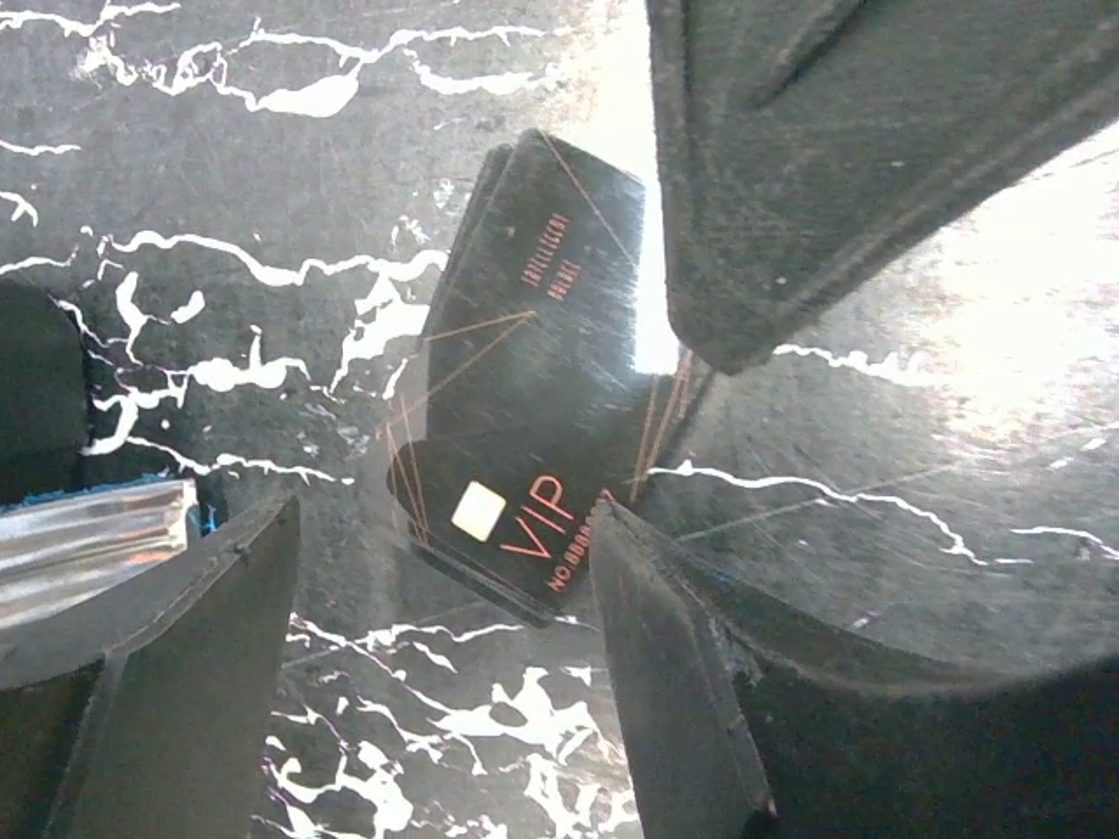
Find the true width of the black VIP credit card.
Approximately 5.8 cm.
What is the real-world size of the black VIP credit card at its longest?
Roughly 9.4 cm.
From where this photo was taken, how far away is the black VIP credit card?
About 16.1 cm.
